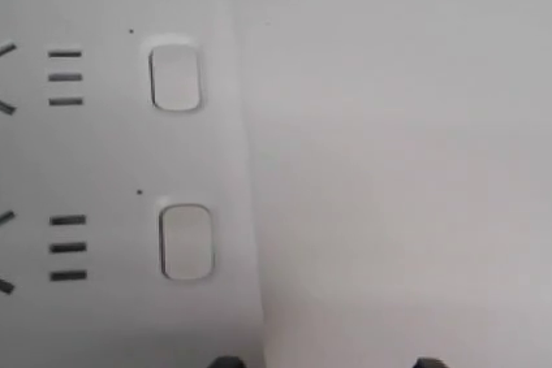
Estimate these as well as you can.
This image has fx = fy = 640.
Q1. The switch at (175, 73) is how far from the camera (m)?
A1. 0.162 m

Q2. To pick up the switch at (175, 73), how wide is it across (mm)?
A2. 12 mm

